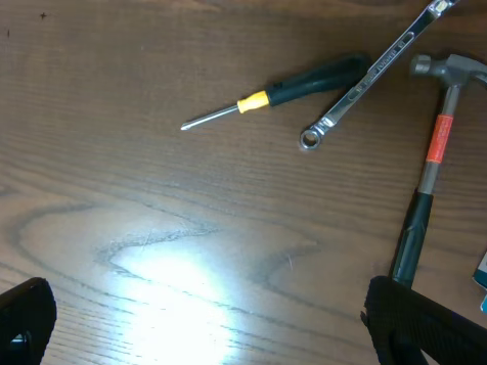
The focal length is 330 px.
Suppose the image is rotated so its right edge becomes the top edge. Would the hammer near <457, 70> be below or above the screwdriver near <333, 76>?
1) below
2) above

2

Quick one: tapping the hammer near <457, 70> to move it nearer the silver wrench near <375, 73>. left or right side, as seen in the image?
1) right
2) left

1

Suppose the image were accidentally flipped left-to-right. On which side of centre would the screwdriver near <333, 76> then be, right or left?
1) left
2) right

1

